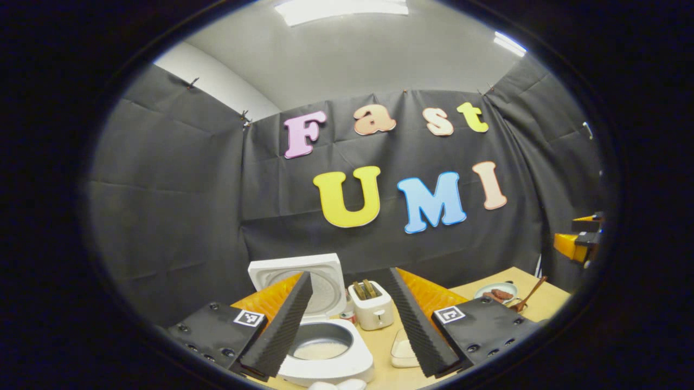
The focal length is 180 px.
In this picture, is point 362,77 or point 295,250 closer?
point 295,250

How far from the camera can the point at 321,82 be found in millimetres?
2122

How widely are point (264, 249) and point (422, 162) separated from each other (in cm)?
110.3

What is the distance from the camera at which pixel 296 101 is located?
257.2 centimetres

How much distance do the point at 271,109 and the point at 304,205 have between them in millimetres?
2627

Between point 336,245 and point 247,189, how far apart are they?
70.7 centimetres

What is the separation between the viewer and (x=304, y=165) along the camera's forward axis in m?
0.997

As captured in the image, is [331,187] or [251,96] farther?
[251,96]

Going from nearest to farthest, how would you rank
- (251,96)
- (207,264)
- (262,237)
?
1. (207,264)
2. (262,237)
3. (251,96)

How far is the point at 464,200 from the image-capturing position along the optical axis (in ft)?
2.662

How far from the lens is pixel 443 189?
85.0cm

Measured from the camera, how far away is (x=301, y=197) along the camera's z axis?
3.143 ft

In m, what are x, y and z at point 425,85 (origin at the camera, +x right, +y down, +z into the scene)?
(1.294, -2.073, 2.071)

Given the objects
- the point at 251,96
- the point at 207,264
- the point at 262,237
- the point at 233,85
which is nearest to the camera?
the point at 207,264

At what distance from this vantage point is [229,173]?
3.054 ft

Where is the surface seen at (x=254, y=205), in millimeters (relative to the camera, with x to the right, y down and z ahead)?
(-585, 64, 981)

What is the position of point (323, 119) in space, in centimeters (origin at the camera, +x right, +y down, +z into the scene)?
(-15.8, -57.7, 103.6)

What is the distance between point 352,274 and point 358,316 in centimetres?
34.5

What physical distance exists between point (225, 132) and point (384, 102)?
1.131 metres

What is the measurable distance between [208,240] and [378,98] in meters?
1.466

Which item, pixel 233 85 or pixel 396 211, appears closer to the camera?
pixel 396 211

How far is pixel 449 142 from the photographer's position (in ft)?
2.858

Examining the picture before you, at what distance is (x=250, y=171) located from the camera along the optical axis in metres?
1.036
